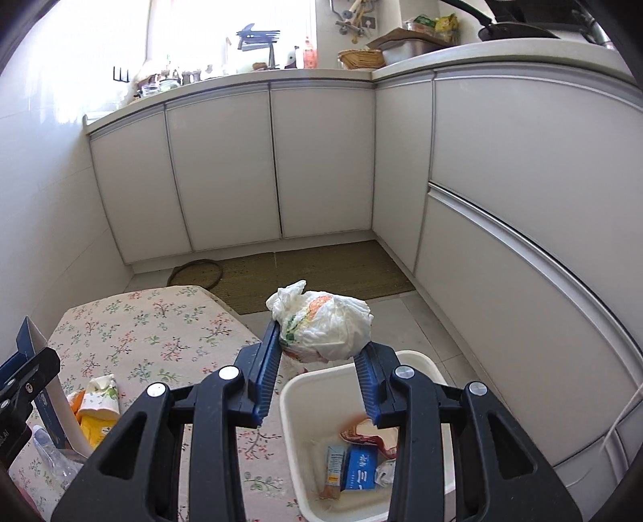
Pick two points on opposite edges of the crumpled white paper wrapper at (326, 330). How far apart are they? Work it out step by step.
True size ~ 3.1 cm
Edges: (312, 291), (337, 359)
Size in the image = sqrt((337 - 312)**2 + (359 - 291)**2) = 72 px
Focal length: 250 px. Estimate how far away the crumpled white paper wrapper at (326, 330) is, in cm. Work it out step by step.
Distance = focal length * true size / size in the image = 250 * 3.1 / 72 = 10.8 cm
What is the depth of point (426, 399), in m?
0.06
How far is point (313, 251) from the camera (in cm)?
110.8
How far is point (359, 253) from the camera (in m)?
1.09
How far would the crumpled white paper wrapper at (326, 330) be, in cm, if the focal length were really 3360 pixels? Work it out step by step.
Distance = focal length * true size / size in the image = 3360 * 3.1 / 72 = 144.7 cm
